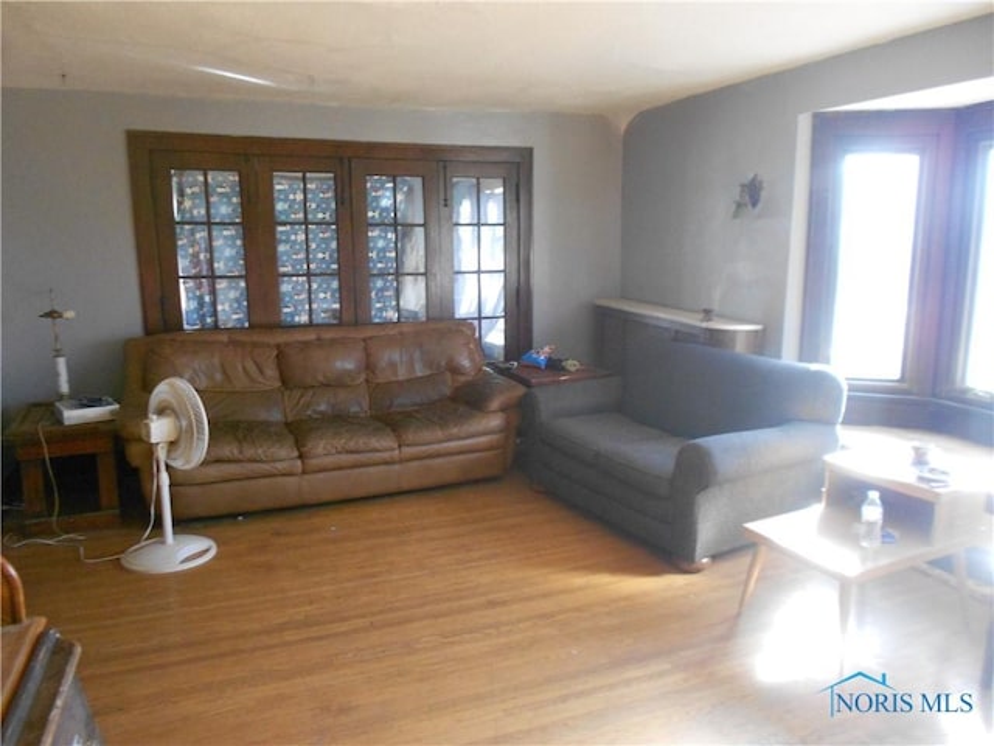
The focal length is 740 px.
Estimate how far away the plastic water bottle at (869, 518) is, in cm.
261.3
